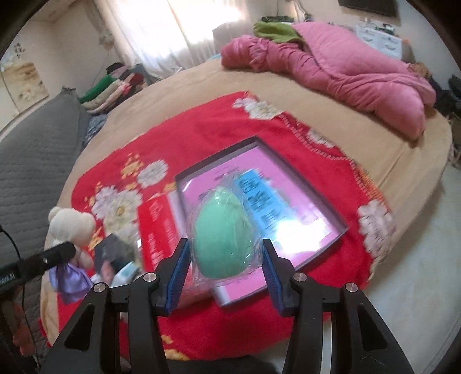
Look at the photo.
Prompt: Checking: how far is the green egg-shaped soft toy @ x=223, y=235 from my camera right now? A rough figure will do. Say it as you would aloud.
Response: Four inches

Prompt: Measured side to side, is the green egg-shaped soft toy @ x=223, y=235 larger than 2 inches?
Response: No

